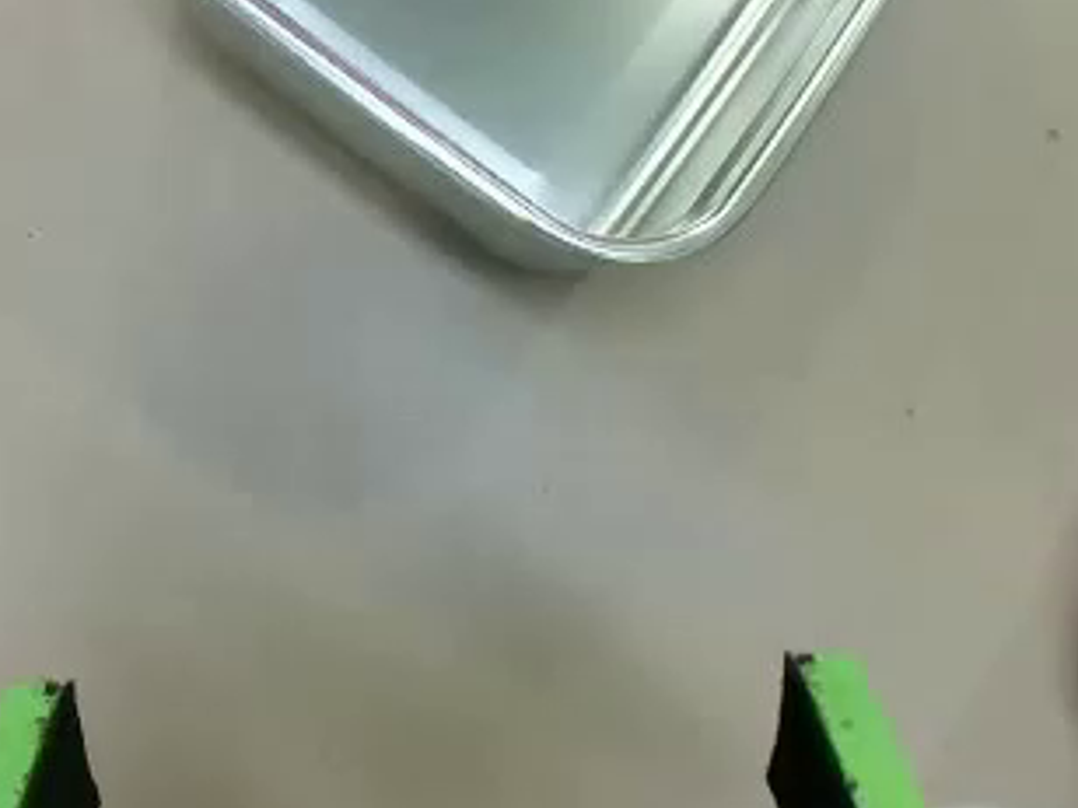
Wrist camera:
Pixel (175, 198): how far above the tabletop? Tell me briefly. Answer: Pixel (175, 198) is 0 mm above the tabletop.
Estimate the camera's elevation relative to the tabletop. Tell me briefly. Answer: The camera is 251 mm above the tabletop.
